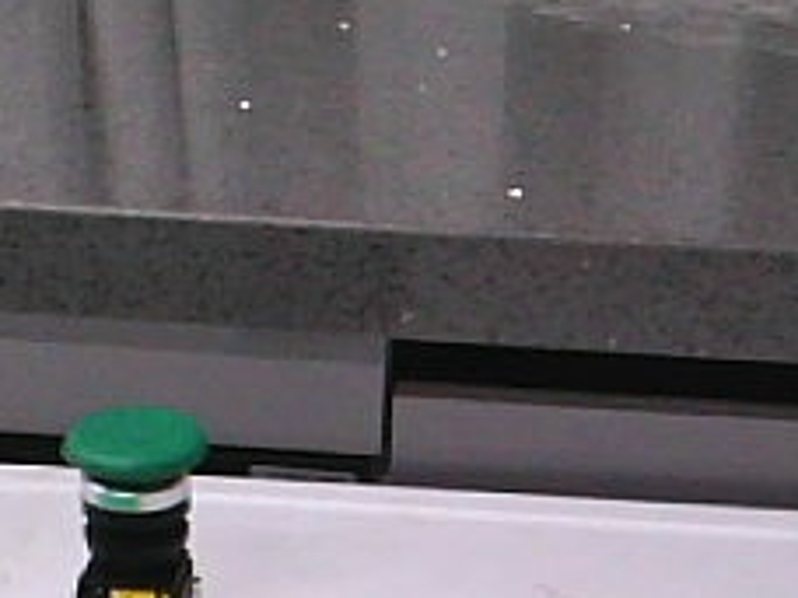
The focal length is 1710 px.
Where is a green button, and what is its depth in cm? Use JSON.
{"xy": [141, 442], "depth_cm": 46.3}
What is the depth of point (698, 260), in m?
0.572
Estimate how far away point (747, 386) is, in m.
0.608
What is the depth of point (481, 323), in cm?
58.9
